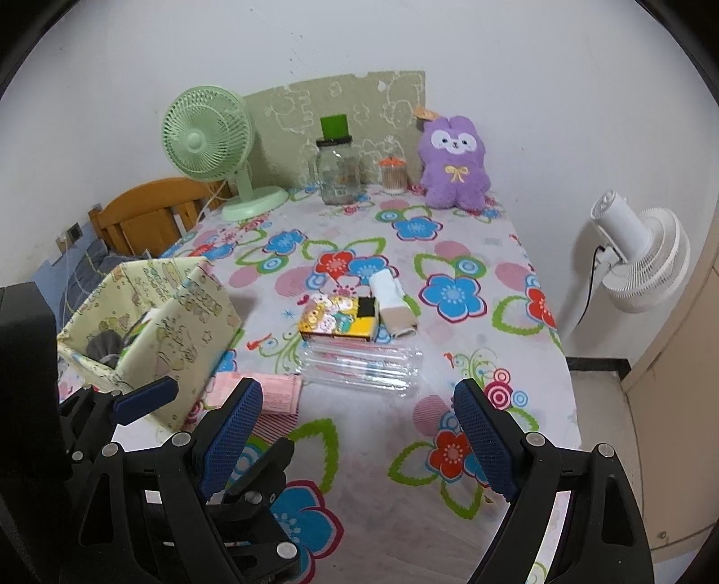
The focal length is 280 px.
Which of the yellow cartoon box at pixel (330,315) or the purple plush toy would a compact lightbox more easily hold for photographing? the yellow cartoon box
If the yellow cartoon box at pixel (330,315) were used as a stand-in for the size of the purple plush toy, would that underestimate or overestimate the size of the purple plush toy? underestimate
